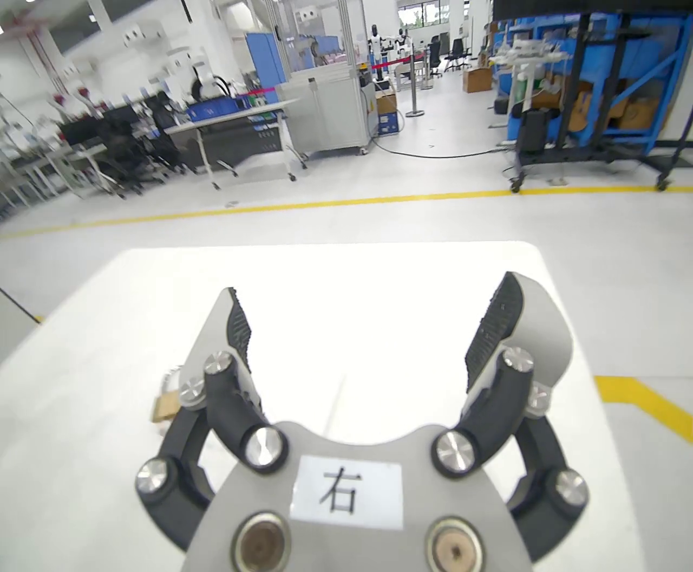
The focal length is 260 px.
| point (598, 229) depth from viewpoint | 1.4 m |
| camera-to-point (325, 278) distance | 0.5 m |
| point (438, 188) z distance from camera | 2.3 m |
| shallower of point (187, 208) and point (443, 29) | point (187, 208) |
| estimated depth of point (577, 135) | 2.2 m |
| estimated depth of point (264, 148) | 3.0 m |
